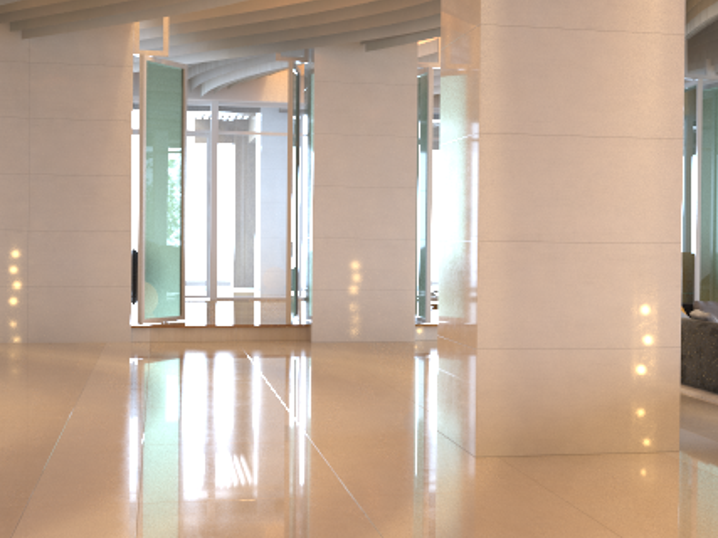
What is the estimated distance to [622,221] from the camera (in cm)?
870

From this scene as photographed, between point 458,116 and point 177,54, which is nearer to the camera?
point 458,116

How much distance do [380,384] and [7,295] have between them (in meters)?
6.54

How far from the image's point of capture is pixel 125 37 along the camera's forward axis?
1807cm

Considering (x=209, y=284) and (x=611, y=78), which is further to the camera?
(x=209, y=284)

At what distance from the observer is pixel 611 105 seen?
868 centimetres

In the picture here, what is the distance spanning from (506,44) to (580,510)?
2.96 metres

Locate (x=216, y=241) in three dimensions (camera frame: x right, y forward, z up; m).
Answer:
(-2.34, 25.40, 0.46)

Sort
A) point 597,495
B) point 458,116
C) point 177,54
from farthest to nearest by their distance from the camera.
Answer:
point 177,54, point 458,116, point 597,495

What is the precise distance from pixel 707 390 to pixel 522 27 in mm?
4754

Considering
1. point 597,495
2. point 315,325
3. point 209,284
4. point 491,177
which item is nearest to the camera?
point 597,495

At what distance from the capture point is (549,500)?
718 centimetres

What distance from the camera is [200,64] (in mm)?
22528

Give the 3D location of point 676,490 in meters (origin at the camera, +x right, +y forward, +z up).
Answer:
(1.60, 7.43, -1.12)

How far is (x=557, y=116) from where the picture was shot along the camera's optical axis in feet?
28.3

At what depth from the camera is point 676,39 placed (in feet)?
28.6

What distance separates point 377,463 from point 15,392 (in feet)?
15.8

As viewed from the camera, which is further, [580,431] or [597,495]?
[580,431]

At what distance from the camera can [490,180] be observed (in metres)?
8.60

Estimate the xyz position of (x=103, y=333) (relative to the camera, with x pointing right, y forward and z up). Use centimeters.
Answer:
(-296, 1810, -76)

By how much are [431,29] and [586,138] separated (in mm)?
8221

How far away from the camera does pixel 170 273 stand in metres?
18.8

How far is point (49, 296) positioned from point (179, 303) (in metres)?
1.69
